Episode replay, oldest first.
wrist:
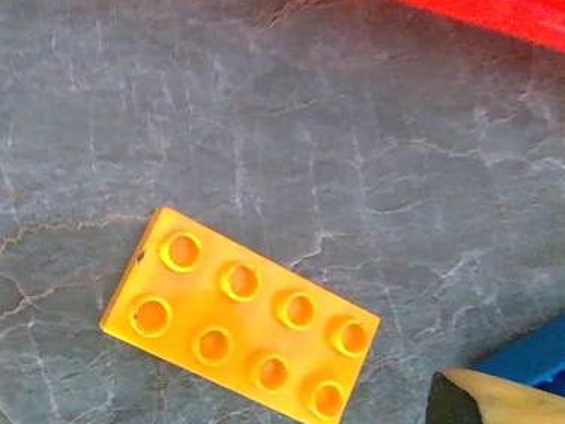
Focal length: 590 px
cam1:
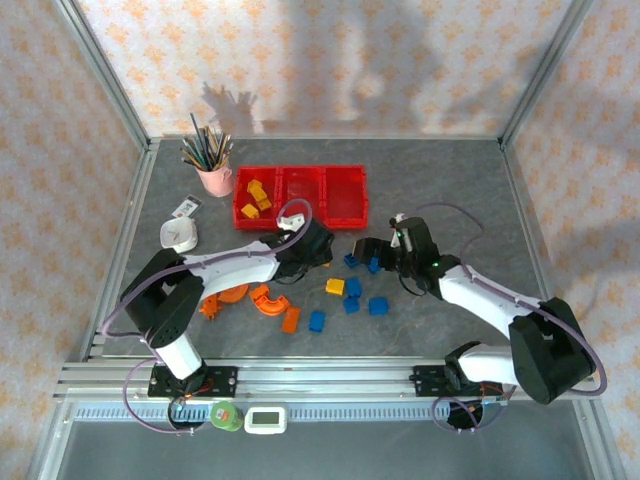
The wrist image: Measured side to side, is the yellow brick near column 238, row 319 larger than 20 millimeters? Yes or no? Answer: Yes
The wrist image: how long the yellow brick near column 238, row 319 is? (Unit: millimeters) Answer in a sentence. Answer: That's around 65 millimeters.
